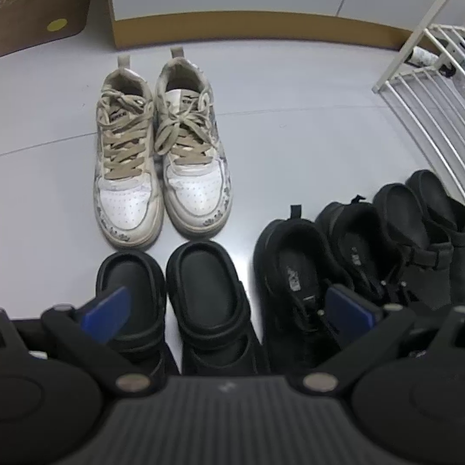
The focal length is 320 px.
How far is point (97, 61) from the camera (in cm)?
58.2
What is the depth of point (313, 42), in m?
0.681
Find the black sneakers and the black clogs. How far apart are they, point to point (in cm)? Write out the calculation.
Black sneakers: pixel (299, 276), depth ≈ 43.5 cm
Black clogs: pixel (207, 290), depth ≈ 39.7 cm
Difference in the image plane ≈ 12.8 cm
Depth difference = 43.5 - 39.7 = 3.8 cm
Straight-line distance = √(difference in the image plane² + depth difference²) = √(12.8² + 3.8²) = 13.4 cm
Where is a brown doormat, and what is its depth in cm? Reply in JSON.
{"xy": [1, 26], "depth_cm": 60.9}
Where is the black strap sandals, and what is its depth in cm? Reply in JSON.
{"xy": [432, 237], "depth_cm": 47.0}
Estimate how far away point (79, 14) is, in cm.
63.6
